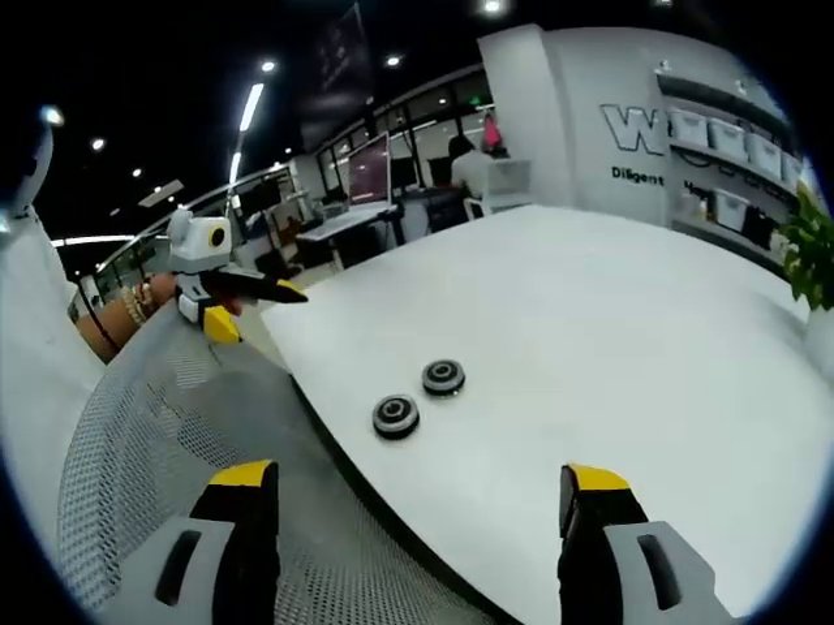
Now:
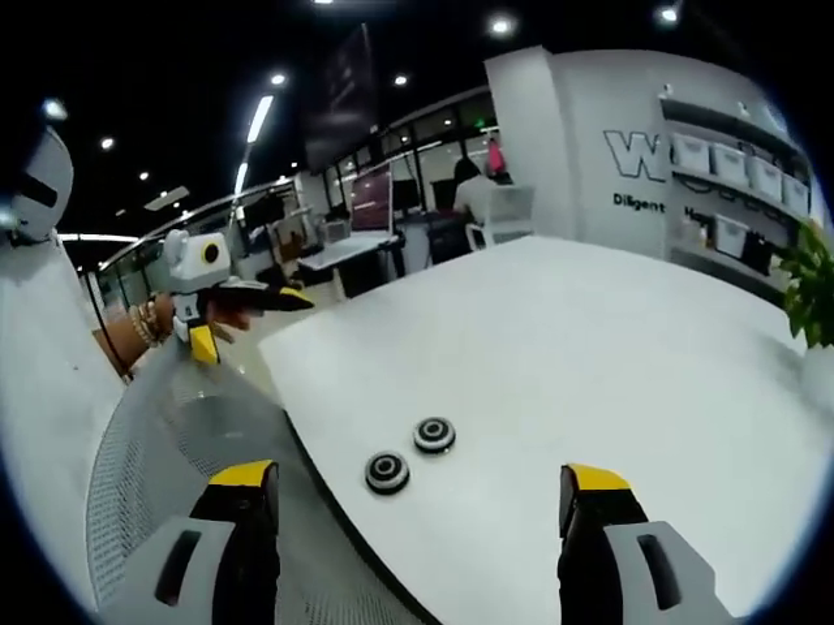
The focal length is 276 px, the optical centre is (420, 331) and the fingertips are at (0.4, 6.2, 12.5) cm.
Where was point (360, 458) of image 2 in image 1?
[367, 405]
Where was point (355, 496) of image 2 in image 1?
[362, 445]
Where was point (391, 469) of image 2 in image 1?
[400, 411]
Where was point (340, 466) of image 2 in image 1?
[347, 416]
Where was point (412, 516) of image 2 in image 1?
[422, 466]
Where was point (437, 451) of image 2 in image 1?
[446, 393]
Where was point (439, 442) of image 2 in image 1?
[448, 383]
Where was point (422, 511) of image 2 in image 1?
[432, 460]
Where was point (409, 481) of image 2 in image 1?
[419, 423]
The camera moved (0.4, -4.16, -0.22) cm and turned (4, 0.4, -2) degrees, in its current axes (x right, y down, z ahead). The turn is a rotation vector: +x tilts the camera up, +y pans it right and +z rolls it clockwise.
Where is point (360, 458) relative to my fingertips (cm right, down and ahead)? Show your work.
Match in image 1: (367, 405)
Lens distortion: too large to triangulate
Depth by eye ≈ 27.0 cm
Right of the camera ≈ -6.5 cm
Down from the camera ≈ 13.8 cm
Offset = (right, down, depth) - fingertips = (-6.5, 13.8, 27.0) - (0.4, 6.2, 12.5) = (-6.9, 7.6, 14.5) cm
If I closed now, would that point be between the fingertips? no
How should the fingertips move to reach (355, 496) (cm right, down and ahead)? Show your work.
Match in image 1: (362, 445)
Lens distortion: too large to triangulate
Depth by eye ≈ 22.8 cm
Right of the camera ≈ -6.3 cm
Down from the camera ≈ 16.1 cm
Offset = (right, down, depth) - fingertips = (-6.3, 16.1, 22.8) - (0.4, 6.2, 12.5) = (-6.7, 9.9, 10.3) cm
If I closed now, would that point be between the fingertips? no
